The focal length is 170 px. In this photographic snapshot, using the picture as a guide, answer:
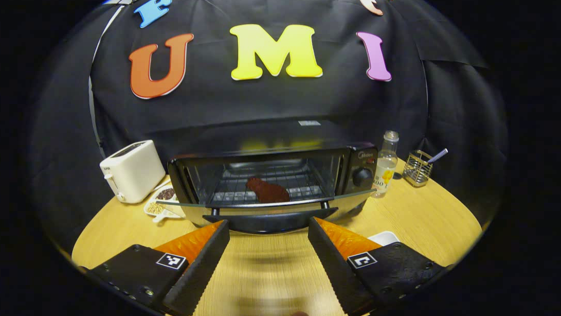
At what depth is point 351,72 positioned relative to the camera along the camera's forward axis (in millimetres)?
508

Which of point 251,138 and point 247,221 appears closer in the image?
point 247,221

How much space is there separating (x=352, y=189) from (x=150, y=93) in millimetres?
703

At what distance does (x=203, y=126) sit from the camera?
1.676 feet

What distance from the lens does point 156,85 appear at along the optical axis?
420 millimetres

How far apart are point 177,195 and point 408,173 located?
0.588 m

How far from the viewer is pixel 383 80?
20.71 inches

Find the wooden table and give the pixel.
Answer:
(427,221)

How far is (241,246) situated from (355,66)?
72.9cm

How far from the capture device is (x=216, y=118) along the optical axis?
1.675ft

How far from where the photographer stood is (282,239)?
0.907 ft

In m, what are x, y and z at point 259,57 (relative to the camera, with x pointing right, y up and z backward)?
(-0.067, 0.394, -0.467)

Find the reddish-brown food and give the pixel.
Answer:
(267, 190)

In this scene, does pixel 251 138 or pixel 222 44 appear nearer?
pixel 251 138

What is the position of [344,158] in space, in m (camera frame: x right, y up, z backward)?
(0.093, -0.001, -0.224)

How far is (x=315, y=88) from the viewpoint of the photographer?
0.530 m

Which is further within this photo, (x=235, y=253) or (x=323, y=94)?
(x=323, y=94)

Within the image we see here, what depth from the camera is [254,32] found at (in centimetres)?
42.2

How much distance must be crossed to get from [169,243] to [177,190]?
0.530 ft
